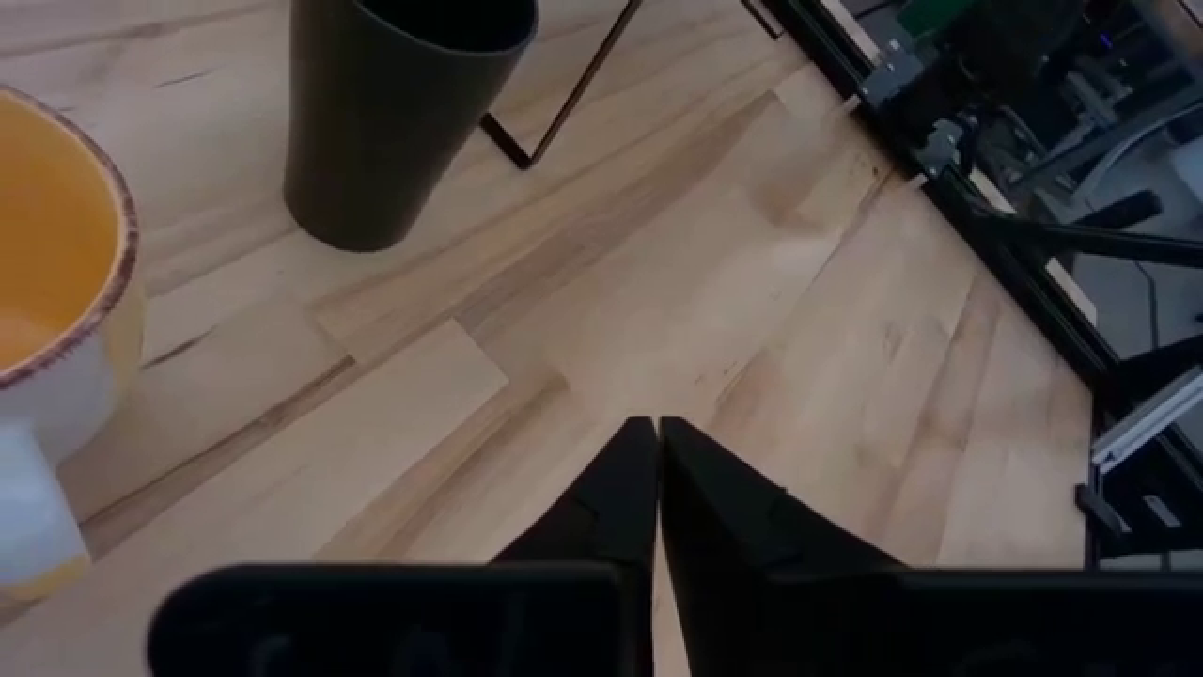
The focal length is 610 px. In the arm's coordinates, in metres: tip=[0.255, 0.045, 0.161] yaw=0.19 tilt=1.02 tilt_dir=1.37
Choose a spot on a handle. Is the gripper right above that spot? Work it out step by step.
Handle: at (44, 551)
Going straight down, the gripper lands at: (405, 593)
Gap right in the picture: about -0.096 m
Gap up in the picture: about -0.011 m (measured parallel to the ground, though from here the point appears above the landing spot)
Picture right, in the arm's axes = (cos(yaw), sin(yaw)) = (cos(0.19), sin(0.19)) = (0.982, 0.189)
Picture up, in the arm's axes = (-sin(yaw), cos(yaw)) = (-0.189, 0.982)
Move = gap right * picture right + gap up * picture up = -0.096 * (0.982, 0.189) + (-0.011) * (-0.189, 0.982) = (-0.092, -0.029) m
Target = tip + move = (0.255, 0.045) + (-0.092, -0.029) = (0.163, 0.016) m
Distance to move = sqrt((-0.092)^2 + (-0.029)^2) = 0.096 m
Lined up (within 0.02 m)? 0.096 >= 0.02, so no
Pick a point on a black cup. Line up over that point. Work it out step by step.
Black cup: at (403, 62)
Going straight down, the gripper lands at: (405, 593)
Gap right in the picture: about -0.057 m
Gap up in the picture: about 0.130 m
Picture right, in the arm's axes = (cos(yaw), sin(yaw)) = (cos(0.19), sin(0.19)) = (0.982, 0.189)
Picture up, in the arm's axes = (-sin(yaw), cos(yaw)) = (-0.189, 0.982)
Move = gap right * picture right + gap up * picture up = -0.057 * (0.982, 0.189) + 0.130 * (-0.189, 0.982) = (-0.081, 0.117) m
Target = tip + move = (0.255, 0.045) + (-0.081, 0.117) = (0.174, 0.162) m
Distance to move = sqrt((-0.081)^2 + 0.117^2) = 0.142 m
Already lined up (within 0.02 m)? 0.142 >= 0.02, so no
